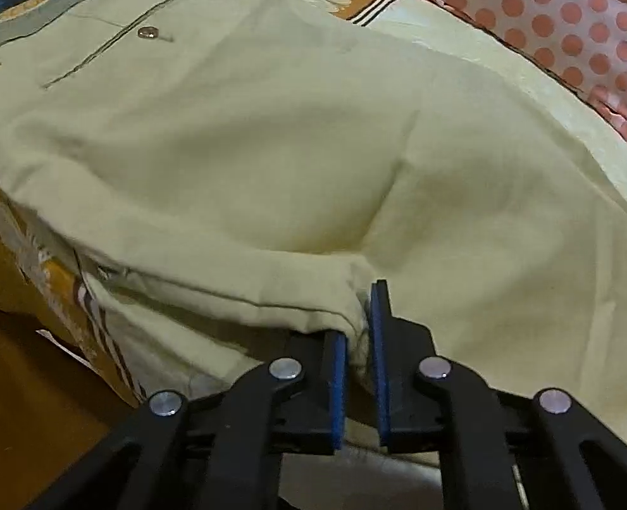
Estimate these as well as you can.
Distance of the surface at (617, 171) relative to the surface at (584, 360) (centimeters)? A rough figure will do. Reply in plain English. Going straight from the surface at (584, 360) to the surface at (617, 171) covers 27 centimeters.
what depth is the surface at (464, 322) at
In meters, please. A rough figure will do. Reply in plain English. The surface at (464, 322) is at a depth of 0.14 meters.
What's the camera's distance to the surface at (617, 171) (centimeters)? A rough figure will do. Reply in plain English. Looking through the camera, the surface at (617, 171) is about 30 centimeters away.
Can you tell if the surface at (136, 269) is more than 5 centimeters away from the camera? yep
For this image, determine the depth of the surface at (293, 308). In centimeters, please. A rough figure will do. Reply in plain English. The surface at (293, 308) lies at roughly 10 centimeters from the camera.
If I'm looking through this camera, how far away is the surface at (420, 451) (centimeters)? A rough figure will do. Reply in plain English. Relative to the camera, the surface at (420, 451) sits at a depth of 7 centimeters.
